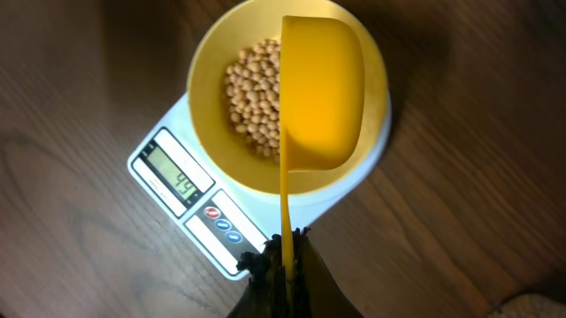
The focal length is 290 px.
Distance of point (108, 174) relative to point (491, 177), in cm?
34.9 centimeters or so.
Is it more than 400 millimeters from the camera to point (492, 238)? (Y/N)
N
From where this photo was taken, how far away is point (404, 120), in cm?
Roughly 23.9 centimeters.
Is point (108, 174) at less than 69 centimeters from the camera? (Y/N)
Y
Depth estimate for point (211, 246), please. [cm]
It's roughly 26.3 centimeters from the lens.
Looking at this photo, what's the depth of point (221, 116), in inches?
It's roughly 7.9 inches from the lens.
